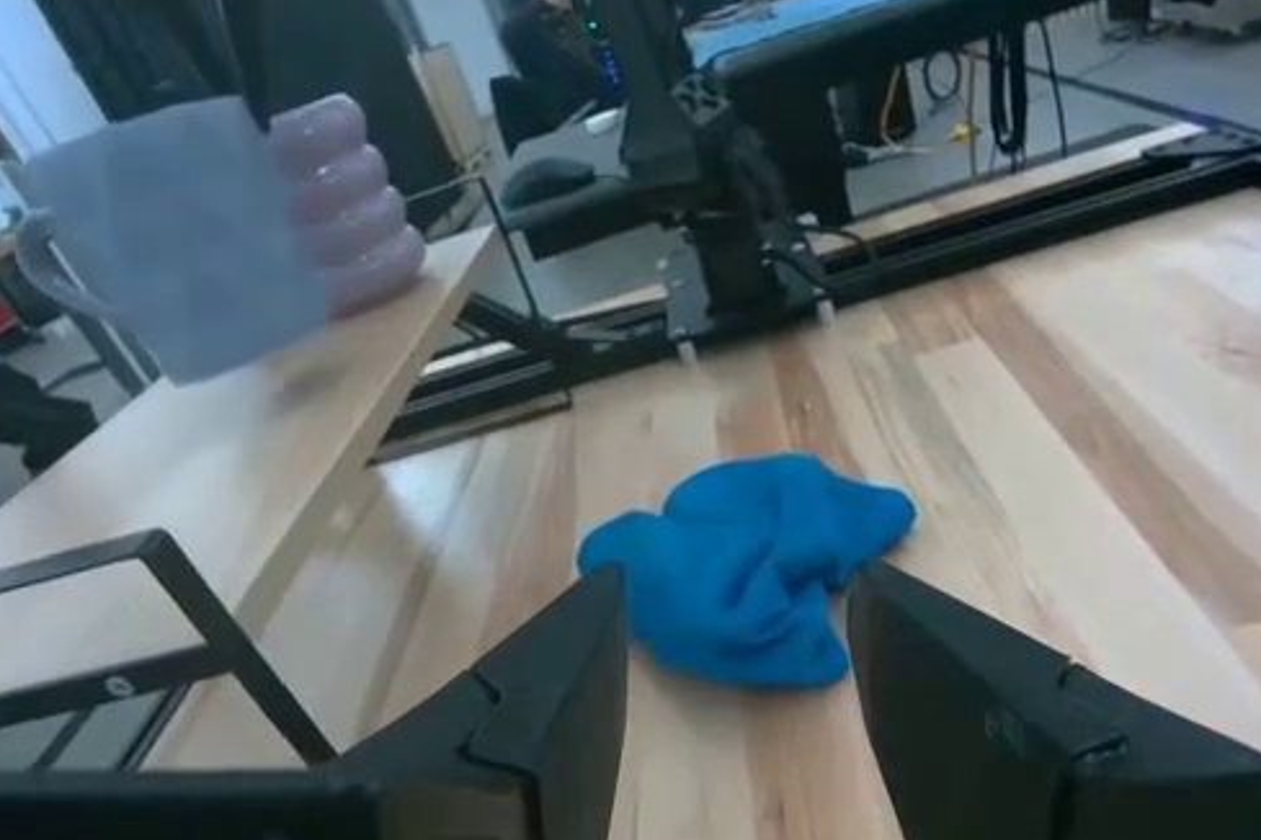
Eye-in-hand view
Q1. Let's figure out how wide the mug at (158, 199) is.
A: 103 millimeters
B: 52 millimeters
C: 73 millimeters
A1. A

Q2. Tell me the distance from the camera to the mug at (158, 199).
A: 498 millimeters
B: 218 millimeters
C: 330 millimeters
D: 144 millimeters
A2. C

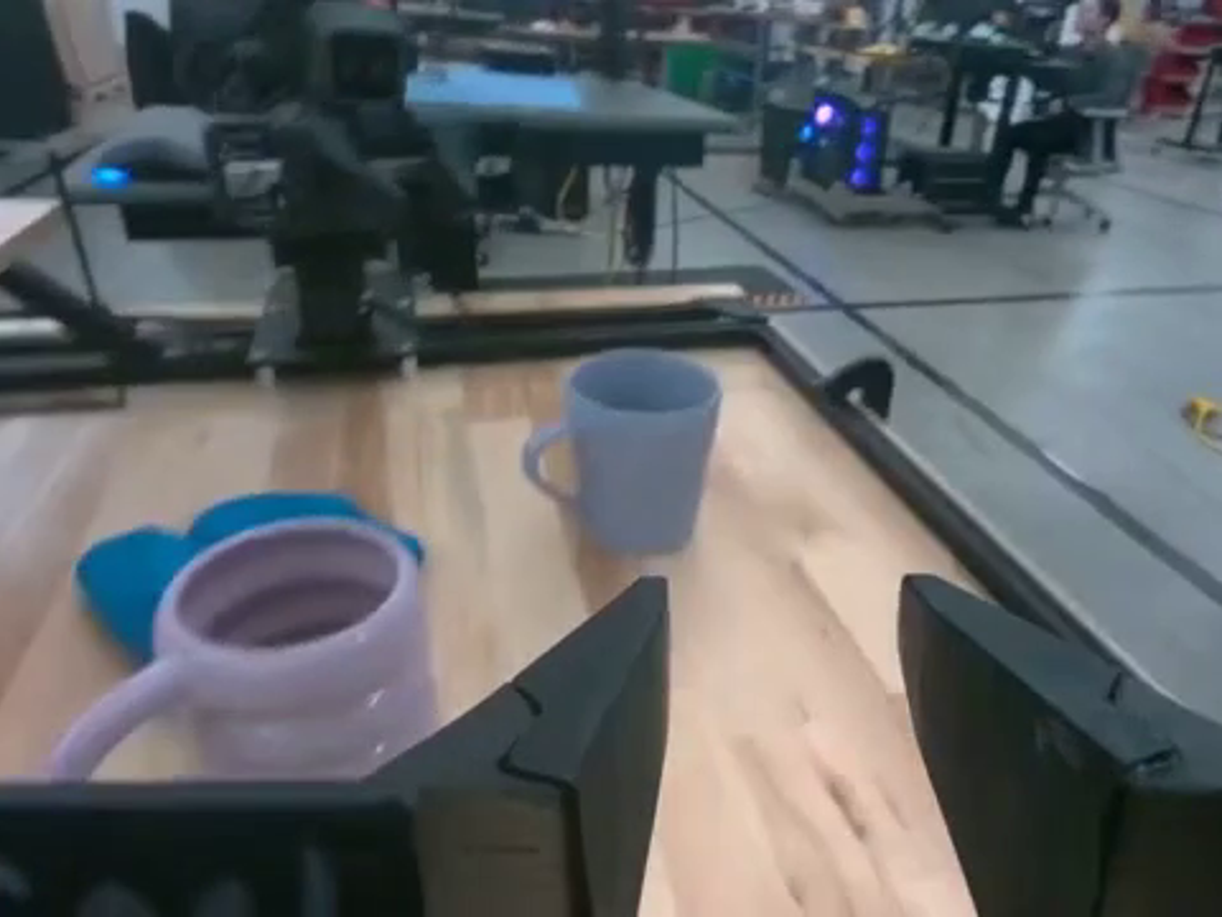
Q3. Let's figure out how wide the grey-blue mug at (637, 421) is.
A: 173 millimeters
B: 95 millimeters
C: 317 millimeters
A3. B

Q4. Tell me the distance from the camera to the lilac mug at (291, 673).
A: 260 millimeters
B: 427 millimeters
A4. A

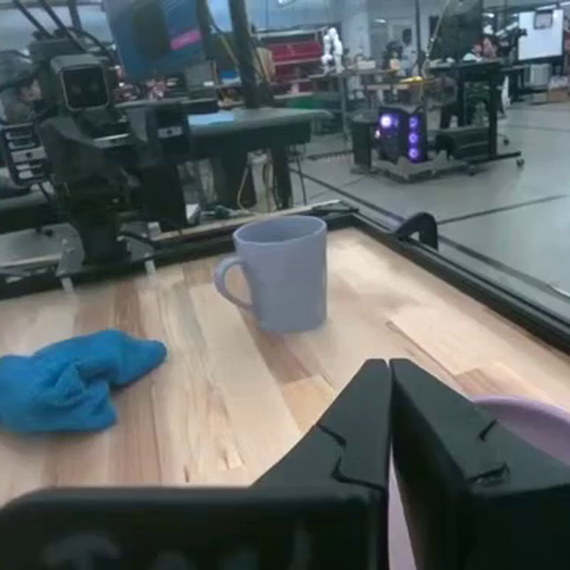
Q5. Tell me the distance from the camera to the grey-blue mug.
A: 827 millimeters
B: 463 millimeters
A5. B

